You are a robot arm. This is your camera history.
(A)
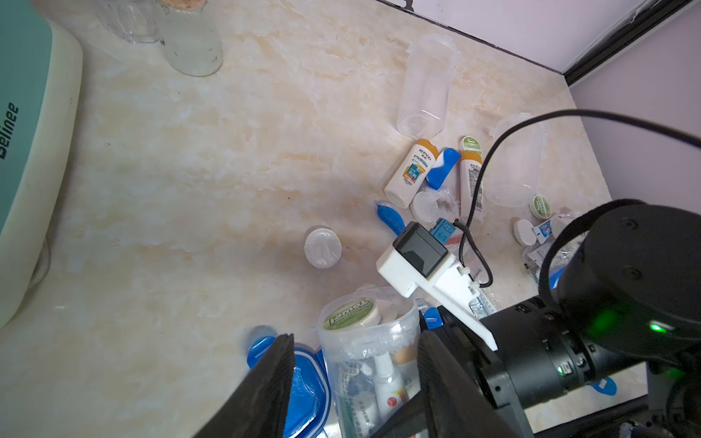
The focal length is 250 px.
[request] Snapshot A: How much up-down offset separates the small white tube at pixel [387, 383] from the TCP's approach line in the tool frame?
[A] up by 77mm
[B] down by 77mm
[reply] B
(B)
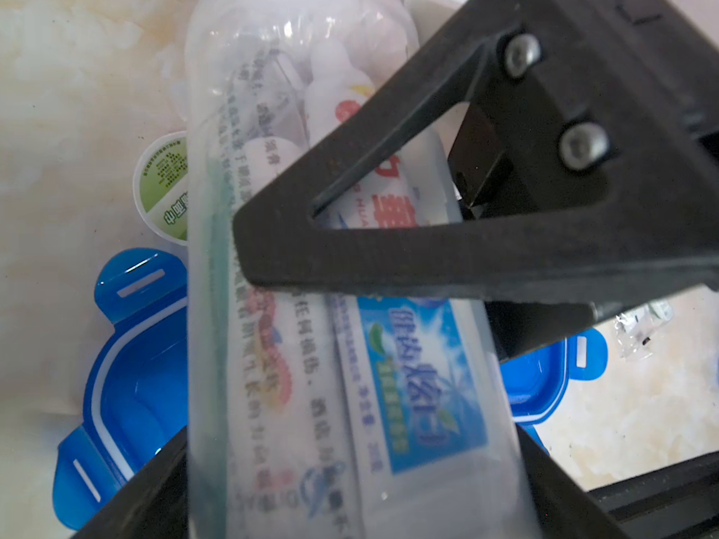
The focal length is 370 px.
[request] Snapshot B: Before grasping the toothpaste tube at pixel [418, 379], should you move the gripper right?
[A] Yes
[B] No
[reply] A
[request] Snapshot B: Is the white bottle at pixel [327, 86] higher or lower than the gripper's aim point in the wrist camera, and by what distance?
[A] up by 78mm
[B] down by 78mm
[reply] A
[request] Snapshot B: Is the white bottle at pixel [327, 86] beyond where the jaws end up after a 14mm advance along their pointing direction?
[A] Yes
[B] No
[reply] A
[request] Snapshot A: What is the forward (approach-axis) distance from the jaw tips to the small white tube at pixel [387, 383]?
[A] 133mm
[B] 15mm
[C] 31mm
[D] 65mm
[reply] C
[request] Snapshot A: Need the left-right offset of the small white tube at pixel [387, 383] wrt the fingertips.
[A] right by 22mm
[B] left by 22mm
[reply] A
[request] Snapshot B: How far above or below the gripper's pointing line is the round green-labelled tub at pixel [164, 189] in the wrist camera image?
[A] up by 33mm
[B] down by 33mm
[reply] A
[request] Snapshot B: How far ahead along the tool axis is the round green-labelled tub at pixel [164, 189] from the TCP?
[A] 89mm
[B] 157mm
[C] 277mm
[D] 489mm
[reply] A
